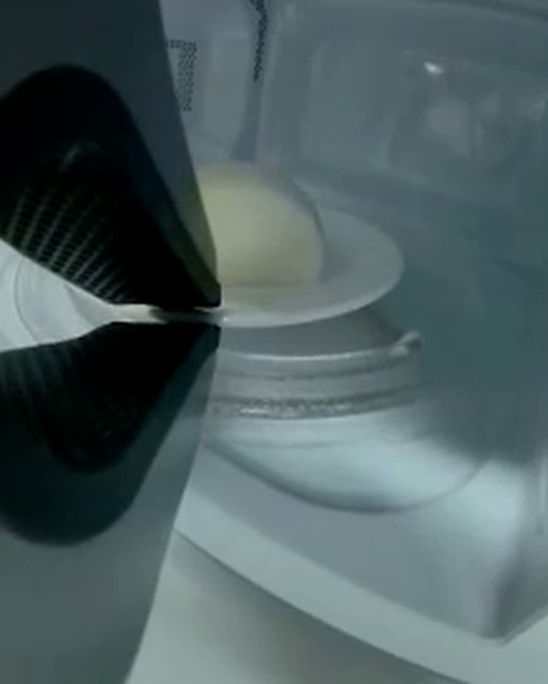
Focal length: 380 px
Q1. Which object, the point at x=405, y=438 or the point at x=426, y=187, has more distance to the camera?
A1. The farther one is the point at x=426, y=187.

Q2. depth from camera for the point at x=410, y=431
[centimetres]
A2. Around 11.3 centimeters.

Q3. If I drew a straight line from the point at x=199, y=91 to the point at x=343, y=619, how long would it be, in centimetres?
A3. Just about 36.0 centimeters.

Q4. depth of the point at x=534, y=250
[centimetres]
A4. Depth: 24.1 centimeters.

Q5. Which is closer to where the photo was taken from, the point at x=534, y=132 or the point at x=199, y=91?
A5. The point at x=534, y=132 is closer.

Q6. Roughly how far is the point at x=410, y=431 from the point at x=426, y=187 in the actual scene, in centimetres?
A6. That's roughly 24.0 centimeters.

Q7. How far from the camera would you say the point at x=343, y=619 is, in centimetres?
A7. The depth is 8.7 centimeters.

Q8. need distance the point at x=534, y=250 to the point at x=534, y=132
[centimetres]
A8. They're about 9.3 centimeters apart.

